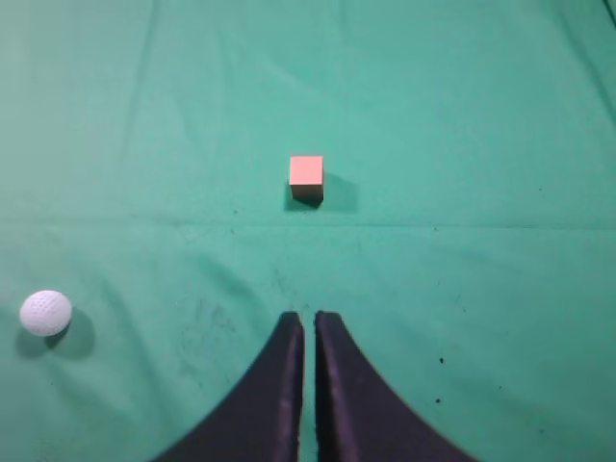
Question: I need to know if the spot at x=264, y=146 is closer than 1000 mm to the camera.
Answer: yes

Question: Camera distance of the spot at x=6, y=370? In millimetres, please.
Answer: From the viewpoint of this photo, the spot at x=6, y=370 is 436 mm away.

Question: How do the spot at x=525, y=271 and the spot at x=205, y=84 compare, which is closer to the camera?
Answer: In this photo, of the spot at x=525, y=271 and the spot at x=205, y=84, the one closer to the camera is the spot at x=525, y=271.

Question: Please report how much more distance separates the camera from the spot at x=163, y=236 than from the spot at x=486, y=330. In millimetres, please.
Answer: The extra depth of the spot at x=163, y=236 over the spot at x=486, y=330 is 82 mm.

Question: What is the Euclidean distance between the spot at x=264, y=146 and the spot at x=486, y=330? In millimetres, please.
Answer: The distance from the spot at x=264, y=146 to the spot at x=486, y=330 is 297 mm.

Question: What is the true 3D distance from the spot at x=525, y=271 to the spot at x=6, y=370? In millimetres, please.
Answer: The segment joining the spot at x=525, y=271 and the spot at x=6, y=370 has a length of 483 mm.

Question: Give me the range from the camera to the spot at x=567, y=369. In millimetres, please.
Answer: The estimated depth of the spot at x=567, y=369 from the camera is 387 mm.

